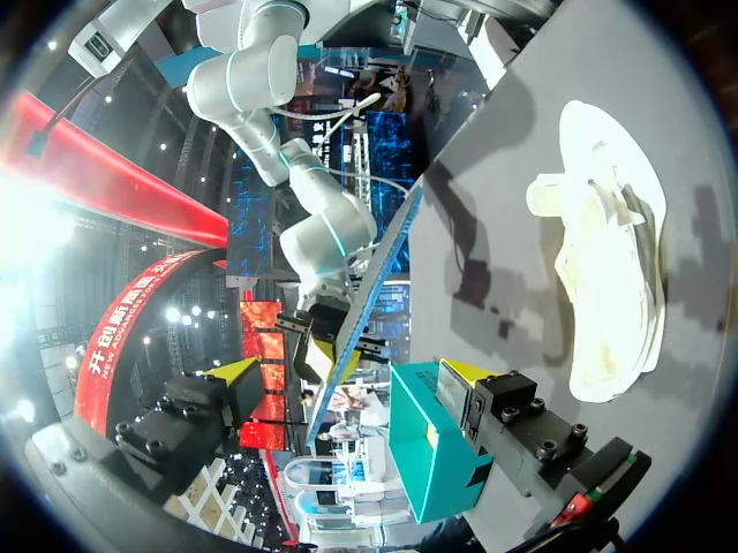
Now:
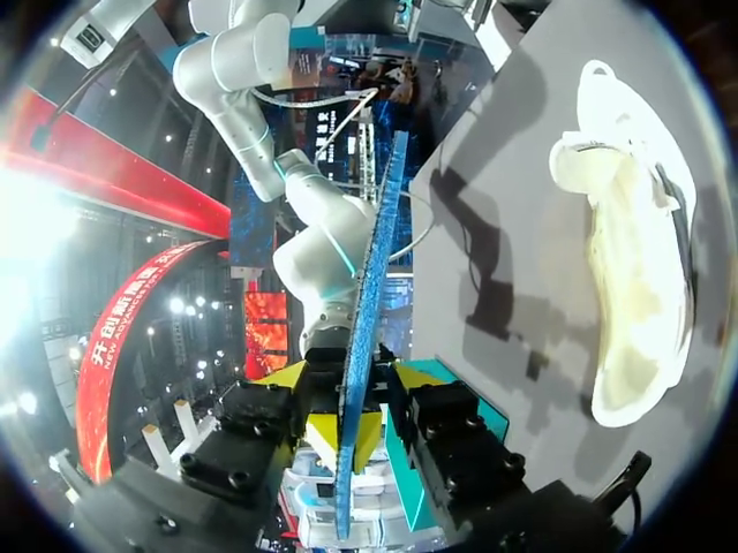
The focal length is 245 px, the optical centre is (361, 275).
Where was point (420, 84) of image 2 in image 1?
[413, 93]
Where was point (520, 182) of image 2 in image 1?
[509, 194]
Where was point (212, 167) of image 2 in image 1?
[206, 176]
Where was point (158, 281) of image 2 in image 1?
[154, 290]
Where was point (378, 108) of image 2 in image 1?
[373, 118]
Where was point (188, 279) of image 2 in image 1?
[184, 288]
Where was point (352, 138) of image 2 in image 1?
[347, 147]
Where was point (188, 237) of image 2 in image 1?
[183, 247]
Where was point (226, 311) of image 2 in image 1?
[222, 320]
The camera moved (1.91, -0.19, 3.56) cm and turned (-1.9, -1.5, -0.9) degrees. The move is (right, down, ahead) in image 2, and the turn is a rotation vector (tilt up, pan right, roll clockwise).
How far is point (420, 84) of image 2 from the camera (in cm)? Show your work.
Match in image 1: (413, 93)
Lens distortion: too large to triangulate
Depth ≈ 226.8 cm
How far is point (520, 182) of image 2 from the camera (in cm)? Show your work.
Match in image 1: (509, 194)
Lens distortion: too large to triangulate
Depth ≈ 30.0 cm
